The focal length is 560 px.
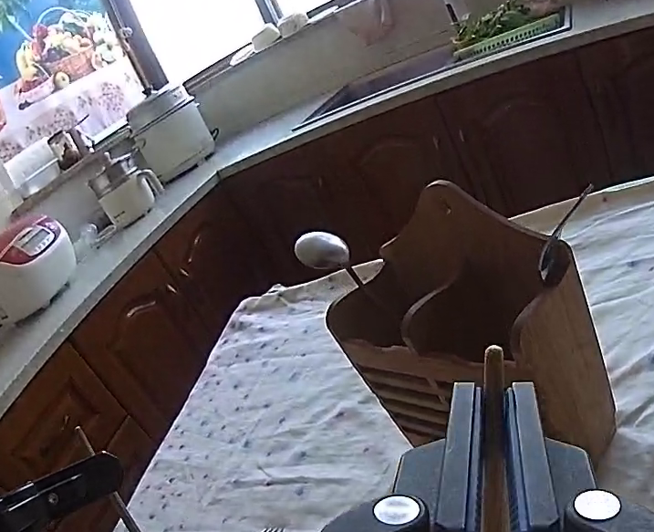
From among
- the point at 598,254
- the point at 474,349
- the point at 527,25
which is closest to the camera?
the point at 474,349

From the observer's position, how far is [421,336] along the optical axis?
0.304 m

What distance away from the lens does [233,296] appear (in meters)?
1.619

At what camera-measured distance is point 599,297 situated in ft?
1.411

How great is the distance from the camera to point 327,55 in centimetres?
189.8

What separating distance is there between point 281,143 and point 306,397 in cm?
108.8

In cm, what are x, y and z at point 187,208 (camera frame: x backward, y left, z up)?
(-154.6, 39.8, 15.5)

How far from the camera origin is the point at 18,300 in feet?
4.276

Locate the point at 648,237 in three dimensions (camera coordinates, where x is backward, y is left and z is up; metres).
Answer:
(-0.453, -0.292, 0.026)

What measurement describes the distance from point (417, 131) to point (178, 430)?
38.82 inches

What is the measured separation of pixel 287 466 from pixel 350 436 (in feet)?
0.207

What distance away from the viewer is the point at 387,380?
0.353m

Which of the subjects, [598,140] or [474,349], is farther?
[598,140]

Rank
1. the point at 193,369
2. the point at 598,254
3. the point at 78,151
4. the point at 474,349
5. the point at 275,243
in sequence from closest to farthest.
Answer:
the point at 474,349
the point at 598,254
the point at 193,369
the point at 275,243
the point at 78,151

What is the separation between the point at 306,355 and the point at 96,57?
81.76 inches

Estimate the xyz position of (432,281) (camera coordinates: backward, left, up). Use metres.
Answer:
(-0.354, -0.067, -0.010)

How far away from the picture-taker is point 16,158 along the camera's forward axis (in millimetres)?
1701

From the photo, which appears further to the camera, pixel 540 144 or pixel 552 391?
pixel 540 144

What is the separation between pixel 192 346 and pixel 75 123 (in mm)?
1153

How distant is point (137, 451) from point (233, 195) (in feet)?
2.614

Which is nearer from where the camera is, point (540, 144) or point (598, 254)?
point (598, 254)

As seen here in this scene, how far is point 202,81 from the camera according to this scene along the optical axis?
2211mm

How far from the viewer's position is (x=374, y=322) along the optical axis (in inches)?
14.39
